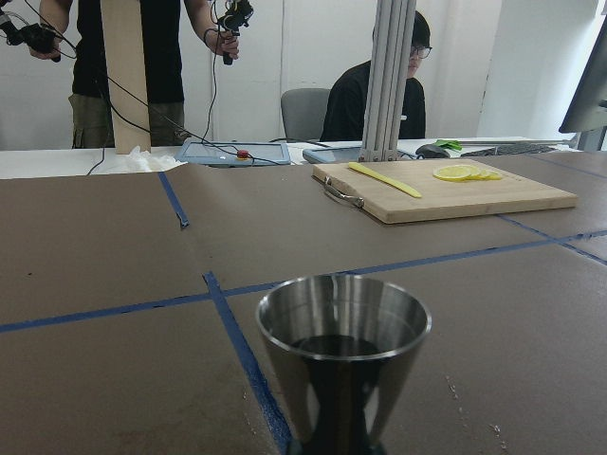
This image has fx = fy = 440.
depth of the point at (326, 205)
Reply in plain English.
Relative to the camera, the point at (326, 205) sits at a depth of 59.8 cm.

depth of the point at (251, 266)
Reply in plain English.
Relative to the camera, the point at (251, 266) sits at a depth of 41.9 cm.

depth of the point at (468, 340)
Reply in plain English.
Relative to the camera, the point at (468, 340) sits at a depth of 32.5 cm.

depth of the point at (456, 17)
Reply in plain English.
Relative to the camera, the point at (456, 17) sits at a depth of 259.6 cm.

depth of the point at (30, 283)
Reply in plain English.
Relative to the camera, the point at (30, 283) sits at a depth of 36.8 cm.

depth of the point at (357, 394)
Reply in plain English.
Relative to the camera, the point at (357, 394) sits at a depth of 16.0 cm.

